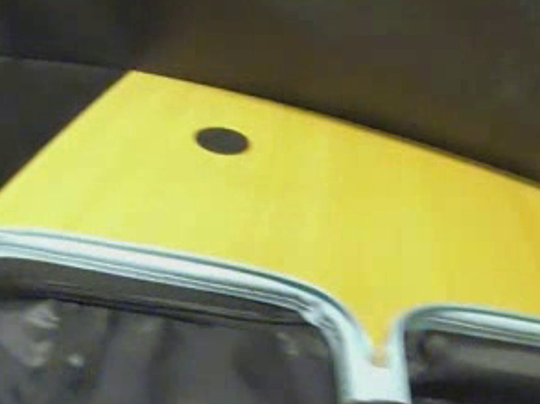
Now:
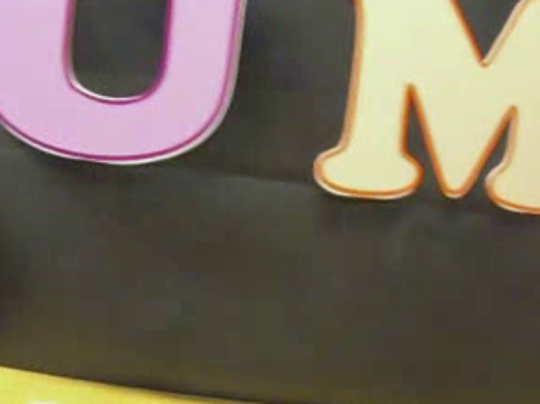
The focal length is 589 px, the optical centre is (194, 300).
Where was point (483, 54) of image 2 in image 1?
out of view
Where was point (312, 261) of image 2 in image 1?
out of view
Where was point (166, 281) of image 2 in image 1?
out of view
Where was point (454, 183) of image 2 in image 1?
out of view
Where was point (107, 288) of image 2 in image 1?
out of view
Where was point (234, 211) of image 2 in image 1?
out of view
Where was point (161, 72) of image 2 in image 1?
out of view
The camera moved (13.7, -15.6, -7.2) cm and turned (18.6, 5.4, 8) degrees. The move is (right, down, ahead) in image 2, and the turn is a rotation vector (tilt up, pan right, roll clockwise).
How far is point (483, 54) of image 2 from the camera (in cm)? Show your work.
Same point in image 1: out of view, so can't triangulate
Depth: about 49.9 cm
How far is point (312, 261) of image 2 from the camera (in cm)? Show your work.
Same point in image 1: out of view, so can't triangulate
Depth: about 62.4 cm
